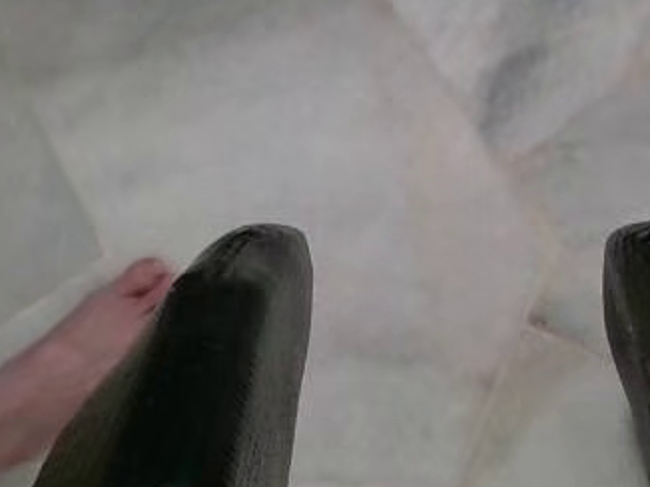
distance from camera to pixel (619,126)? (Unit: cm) 62.1
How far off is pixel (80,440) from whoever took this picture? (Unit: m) 0.066
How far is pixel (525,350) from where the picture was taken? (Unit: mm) 634
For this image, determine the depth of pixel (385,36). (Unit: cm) 67.7
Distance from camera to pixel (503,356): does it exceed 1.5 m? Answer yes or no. No.
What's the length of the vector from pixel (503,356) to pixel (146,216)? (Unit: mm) 332
